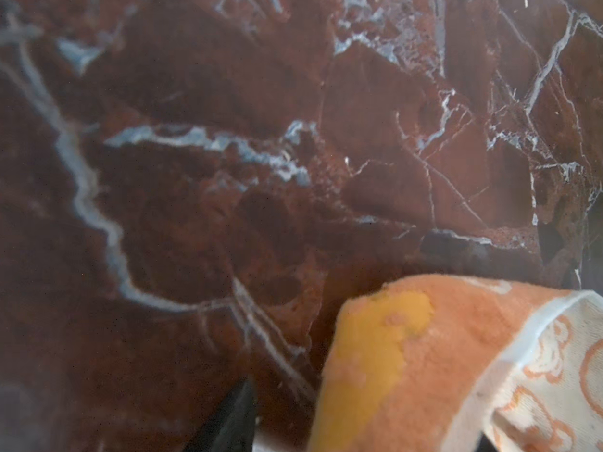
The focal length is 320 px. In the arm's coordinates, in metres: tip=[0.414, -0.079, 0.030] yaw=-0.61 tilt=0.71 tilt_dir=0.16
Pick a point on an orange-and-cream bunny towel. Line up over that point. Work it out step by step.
Orange-and-cream bunny towel: pixel (559, 348)
Where the gripper would land: (307, 374)
Offset right in the picture ≈ 0.162 m
Offset up in the picture ≈ -0.022 m, ignoring height (the point only appears above the landing spot because of the viewpoint)
Picture right, in the arm's axes = (cos(yaw), sin(yaw)) = (cos(-0.61), sin(-0.61)) = (0.820, -0.573)
Picture up, in the arm's axes = (-sin(yaw), cos(yaw)) = (0.573, 0.820)
Move = offset right × picture right + offset up × picture up = 0.162 × (0.820, -0.573) + (-0.022) × (0.573, 0.820) = (0.120, -0.111) m
New position = tip + move = (0.414, -0.079) + (0.120, -0.111) = (0.534, -0.190) m
Distance to move = √(0.120² + (-0.111)²) = 0.163 m
Lined up to begin with (within 0.02 m)? 0.163 ≥ 0.02, so no
